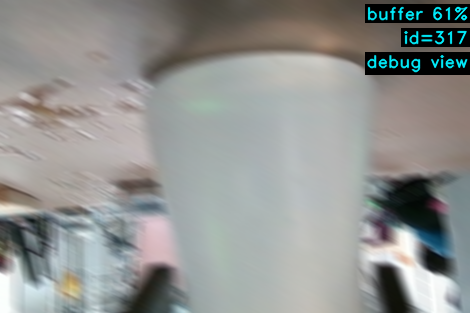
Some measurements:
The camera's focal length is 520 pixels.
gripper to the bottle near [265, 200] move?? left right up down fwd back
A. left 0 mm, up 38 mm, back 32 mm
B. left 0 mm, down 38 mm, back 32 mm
A

